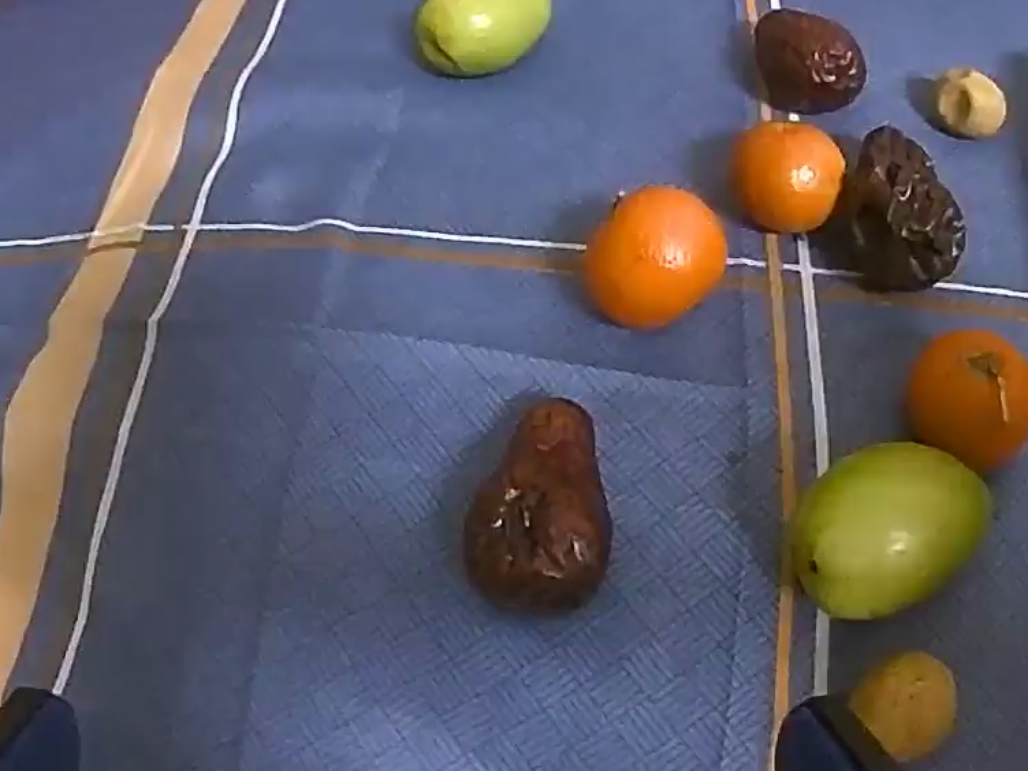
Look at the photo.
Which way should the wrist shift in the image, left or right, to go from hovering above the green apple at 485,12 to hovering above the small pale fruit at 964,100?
Right

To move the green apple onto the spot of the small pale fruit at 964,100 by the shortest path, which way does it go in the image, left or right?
Right

